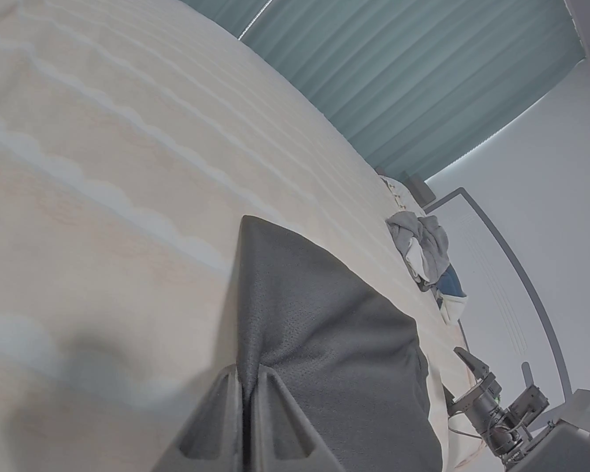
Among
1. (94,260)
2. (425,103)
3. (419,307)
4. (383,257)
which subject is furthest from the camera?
(425,103)

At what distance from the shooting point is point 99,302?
0.064 metres

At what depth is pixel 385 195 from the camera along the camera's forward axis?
1.068m

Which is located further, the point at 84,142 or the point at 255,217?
the point at 255,217

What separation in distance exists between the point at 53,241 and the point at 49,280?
0.018m

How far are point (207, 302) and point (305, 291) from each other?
6.7cm

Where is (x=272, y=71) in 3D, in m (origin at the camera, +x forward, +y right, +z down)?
(0.892, -0.066, -0.724)

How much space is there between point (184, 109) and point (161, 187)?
0.114m

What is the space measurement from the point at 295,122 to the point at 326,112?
1.186 m

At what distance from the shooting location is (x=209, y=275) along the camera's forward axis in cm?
11.4

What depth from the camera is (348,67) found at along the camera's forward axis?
4.202ft

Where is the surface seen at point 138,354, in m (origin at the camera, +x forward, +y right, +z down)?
(0.066, -0.057, 0.045)

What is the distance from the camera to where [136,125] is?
0.127 metres

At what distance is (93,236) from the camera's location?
0.074 meters

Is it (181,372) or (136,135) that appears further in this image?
(136,135)

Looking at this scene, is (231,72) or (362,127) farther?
(362,127)

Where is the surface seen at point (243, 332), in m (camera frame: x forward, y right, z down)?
(0.100, -0.023, 0.046)

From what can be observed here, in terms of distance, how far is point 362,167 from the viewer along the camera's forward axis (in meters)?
0.995

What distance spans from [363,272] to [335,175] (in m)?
0.247

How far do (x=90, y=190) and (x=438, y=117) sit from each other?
1.989 m

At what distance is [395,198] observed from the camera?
1.349 metres

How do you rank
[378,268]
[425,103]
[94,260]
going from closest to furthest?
[94,260]
[378,268]
[425,103]

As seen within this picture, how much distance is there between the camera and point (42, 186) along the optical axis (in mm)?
62
